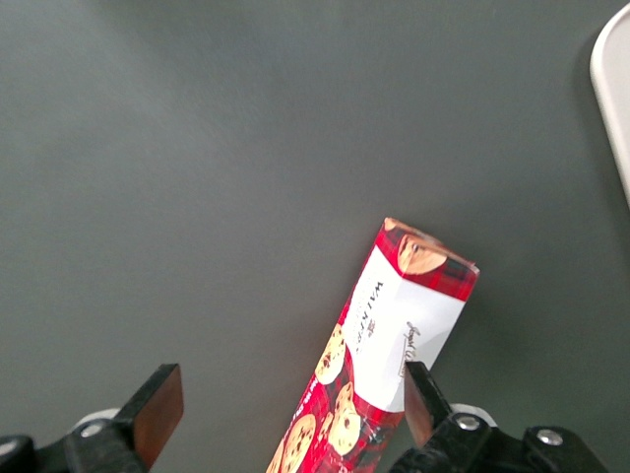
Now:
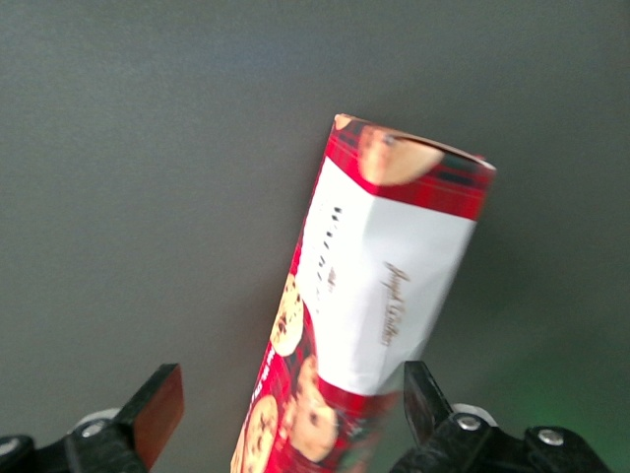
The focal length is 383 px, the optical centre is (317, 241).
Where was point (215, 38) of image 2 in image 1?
[312, 161]
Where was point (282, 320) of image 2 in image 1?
[326, 358]
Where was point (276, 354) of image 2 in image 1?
[318, 383]
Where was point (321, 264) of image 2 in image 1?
[364, 317]
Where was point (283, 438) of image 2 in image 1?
[320, 439]
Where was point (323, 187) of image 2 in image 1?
[371, 266]
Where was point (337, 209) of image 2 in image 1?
[379, 283]
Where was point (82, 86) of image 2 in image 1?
[224, 180]
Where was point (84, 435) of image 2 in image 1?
on the gripper
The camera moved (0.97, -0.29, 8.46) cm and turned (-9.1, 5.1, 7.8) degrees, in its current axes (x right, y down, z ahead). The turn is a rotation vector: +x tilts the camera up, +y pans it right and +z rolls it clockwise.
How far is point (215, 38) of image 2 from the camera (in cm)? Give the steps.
In image 1: (312, 161)
Lens distortion: small
Without the rotation = (312, 161) rotated by (9.1, -5.1, -7.8) degrees = (261, 98)
Disparity in y = 98 - 38 = 60 px
Pixels from centre = 98 - 241 = -143 px
Depth = (focal length * move down - pixels from centre * move ahead) / disparity = (383 * (-0.29) - (-143) * 8.46) / 60 = (-111.07 - (-1209.78)) / 60 = 1098.71 / 60 = 18.3 cm
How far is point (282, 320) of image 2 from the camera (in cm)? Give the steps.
In image 1: (326, 358)
Lens distortion: small
Without the rotation = (326, 358) rotated by (9.1, -5.1, -7.8) degrees = (303, 294)
Disparity in y = 294 - 320 = -26 px
Pixels from centre = 294 - 241 = 53 px
Depth = (focal length * move down - pixels from centre * move ahead) / disparity = (383 * (-0.29) - 53 * 8.46) / (-26) = (-111.07 - 448.38) / (-26) = -559.45 / (-26) = 21.5 cm
